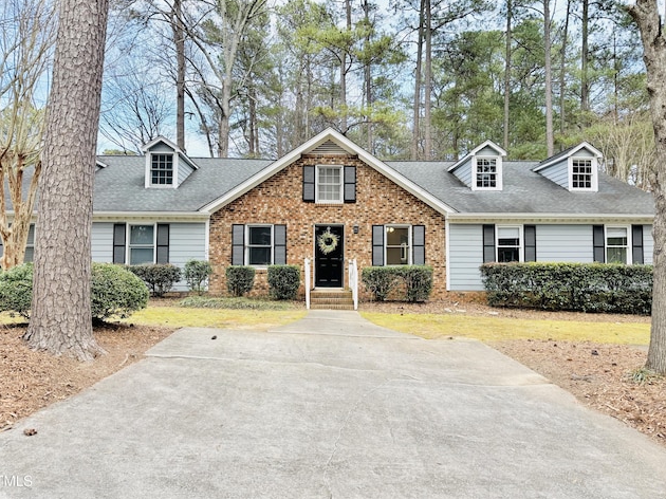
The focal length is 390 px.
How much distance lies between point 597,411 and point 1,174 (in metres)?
11.1

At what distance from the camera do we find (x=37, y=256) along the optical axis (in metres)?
4.18

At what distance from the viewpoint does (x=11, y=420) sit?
2.77m

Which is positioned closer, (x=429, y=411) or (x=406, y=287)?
(x=429, y=411)

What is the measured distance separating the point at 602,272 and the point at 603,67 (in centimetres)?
1526

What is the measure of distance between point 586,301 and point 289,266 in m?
8.26

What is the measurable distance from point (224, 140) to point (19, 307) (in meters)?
15.4

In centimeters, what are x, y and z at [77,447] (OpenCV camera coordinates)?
(-165, 128, 250)

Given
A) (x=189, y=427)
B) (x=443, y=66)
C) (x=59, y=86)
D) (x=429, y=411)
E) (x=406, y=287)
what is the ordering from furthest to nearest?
(x=443, y=66) → (x=406, y=287) → (x=59, y=86) → (x=429, y=411) → (x=189, y=427)

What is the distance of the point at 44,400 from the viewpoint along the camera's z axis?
3152 millimetres

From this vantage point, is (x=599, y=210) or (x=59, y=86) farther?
(x=599, y=210)

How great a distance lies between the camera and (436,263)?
12430 millimetres

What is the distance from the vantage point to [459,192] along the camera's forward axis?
13.6 meters

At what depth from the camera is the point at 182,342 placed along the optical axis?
542cm

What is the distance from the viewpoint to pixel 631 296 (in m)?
10.5

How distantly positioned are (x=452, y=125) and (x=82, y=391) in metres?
21.9

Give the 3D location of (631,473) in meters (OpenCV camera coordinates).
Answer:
(1.96, 1.47, 2.56)

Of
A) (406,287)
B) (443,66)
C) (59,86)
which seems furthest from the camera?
(443,66)

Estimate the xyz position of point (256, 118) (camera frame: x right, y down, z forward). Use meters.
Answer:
(-4.51, -7.67, 22.88)

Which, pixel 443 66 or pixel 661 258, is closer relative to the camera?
pixel 661 258

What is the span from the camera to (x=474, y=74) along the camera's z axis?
1998cm

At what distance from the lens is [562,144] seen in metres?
19.9

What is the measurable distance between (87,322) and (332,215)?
872 centimetres
